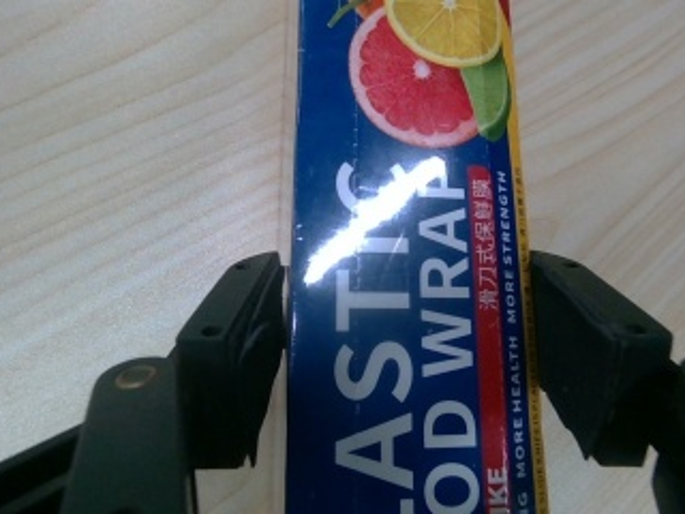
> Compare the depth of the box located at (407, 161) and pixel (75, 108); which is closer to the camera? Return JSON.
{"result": "box located at (407, 161)"}
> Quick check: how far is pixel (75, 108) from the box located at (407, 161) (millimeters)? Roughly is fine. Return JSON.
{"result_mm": 101}
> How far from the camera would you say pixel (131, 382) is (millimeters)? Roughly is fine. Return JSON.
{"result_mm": 65}
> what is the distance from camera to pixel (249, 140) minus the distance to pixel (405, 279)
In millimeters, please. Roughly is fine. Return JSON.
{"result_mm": 60}
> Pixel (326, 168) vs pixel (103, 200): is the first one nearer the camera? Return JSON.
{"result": true}
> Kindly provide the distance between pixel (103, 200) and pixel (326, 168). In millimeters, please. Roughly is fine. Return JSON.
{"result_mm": 77}
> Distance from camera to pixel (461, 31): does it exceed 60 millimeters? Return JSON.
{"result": true}
